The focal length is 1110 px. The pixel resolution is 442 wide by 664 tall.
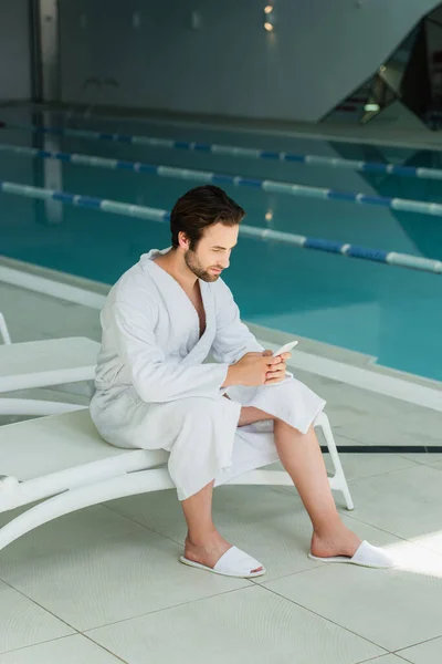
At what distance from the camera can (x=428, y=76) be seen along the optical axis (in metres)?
19.0

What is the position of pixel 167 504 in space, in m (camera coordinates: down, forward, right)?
(0.56, 3.65, -0.18)

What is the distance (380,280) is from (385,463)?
4.09 m

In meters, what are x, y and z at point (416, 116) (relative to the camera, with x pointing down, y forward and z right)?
(-3.73, 19.30, 3.38)

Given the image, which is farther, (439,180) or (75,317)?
(439,180)

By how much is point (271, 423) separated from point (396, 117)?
16.9m

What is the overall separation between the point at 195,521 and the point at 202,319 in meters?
0.63

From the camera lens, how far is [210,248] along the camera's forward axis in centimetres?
315

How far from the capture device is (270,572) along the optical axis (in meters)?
3.14

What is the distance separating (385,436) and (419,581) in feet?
4.09

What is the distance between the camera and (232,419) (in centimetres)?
308

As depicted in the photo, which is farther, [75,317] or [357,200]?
[357,200]

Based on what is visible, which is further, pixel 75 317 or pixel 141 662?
pixel 75 317

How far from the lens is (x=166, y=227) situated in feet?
33.8

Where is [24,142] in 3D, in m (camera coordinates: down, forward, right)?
(-2.83, 16.62, -2.93)

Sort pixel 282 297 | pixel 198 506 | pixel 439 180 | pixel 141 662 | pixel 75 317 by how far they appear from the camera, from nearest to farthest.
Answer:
pixel 141 662
pixel 198 506
pixel 75 317
pixel 282 297
pixel 439 180

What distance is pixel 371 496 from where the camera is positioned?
3.72m

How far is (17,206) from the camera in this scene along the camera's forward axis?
11133 millimetres

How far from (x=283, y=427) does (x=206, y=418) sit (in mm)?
276

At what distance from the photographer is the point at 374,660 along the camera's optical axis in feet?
8.72

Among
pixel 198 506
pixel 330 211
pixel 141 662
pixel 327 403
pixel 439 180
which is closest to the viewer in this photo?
pixel 141 662

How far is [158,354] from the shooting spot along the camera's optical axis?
10.3 ft

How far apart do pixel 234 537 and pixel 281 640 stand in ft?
2.21
